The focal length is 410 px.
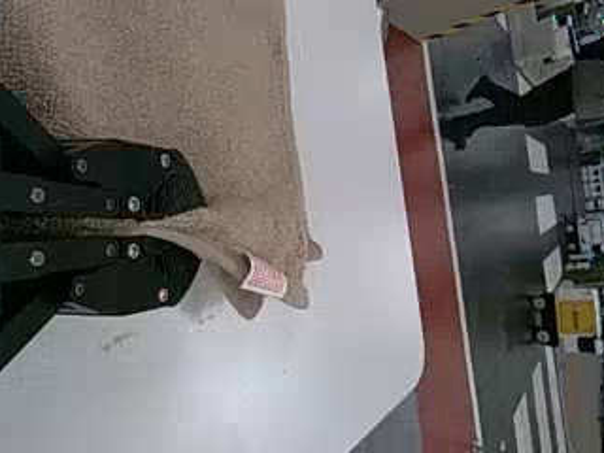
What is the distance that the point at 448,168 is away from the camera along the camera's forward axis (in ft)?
9.643

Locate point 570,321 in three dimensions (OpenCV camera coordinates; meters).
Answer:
(2.961, 1.052, 4.221)

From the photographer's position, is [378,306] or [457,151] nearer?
[378,306]

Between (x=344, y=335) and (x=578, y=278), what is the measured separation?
8284 millimetres

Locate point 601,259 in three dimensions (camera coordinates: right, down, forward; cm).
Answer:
(574.6, 63.7, 729.9)

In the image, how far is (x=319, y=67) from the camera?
0.356 meters

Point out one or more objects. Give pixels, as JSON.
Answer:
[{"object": "small white label", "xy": [265, 278]}]

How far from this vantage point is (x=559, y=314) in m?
4.310

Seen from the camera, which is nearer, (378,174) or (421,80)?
(378,174)

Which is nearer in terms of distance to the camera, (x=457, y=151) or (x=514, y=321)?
(x=457, y=151)

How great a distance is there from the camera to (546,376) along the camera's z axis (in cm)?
474.6

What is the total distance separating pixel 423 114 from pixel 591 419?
7715mm

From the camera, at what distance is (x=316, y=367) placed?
1.041 feet

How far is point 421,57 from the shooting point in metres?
2.802

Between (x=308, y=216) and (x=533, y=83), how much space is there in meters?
7.665

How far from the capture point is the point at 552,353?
520.0 cm

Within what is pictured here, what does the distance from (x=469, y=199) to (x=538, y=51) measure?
12.290 ft

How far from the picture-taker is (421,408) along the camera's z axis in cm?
226.5
